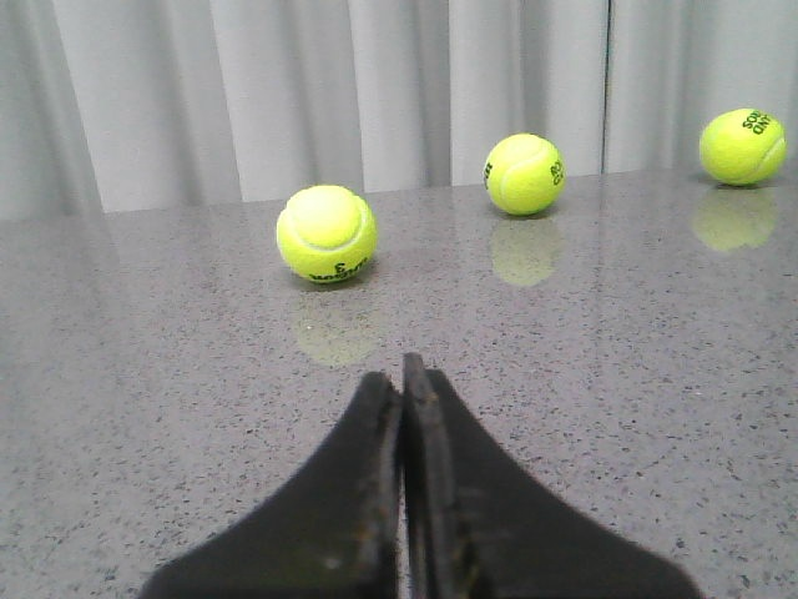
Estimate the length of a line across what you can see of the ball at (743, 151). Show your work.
True size ≈ 6.5 cm
Edges: (743, 109), (743, 185)
Apparent size = 185 - 109 = 76 px
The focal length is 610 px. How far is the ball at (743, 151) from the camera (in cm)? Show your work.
Depth = focal length · true size / apparent size = 610 · 6.5 / 76 = 52.2 cm
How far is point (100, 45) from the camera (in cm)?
61.1
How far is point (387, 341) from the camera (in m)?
0.339
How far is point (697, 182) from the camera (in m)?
0.575
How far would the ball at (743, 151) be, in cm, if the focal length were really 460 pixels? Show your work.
Depth = focal length · true size / apparent size = 460 · 6.5 / 76 = 39.3 cm
